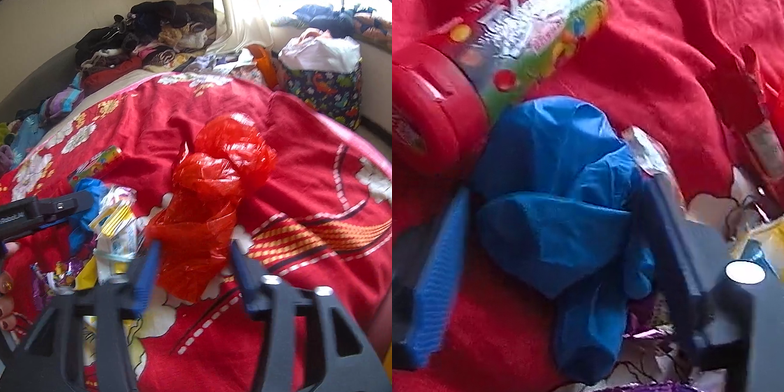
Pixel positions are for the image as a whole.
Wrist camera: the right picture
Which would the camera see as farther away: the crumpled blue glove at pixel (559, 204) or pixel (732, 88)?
pixel (732, 88)

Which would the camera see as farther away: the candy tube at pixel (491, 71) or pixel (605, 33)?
pixel (605, 33)

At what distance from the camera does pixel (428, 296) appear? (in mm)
79 millimeters

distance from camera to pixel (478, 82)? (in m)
0.104 meters

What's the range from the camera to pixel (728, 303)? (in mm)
80 millimeters

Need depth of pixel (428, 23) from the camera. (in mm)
133 millimeters

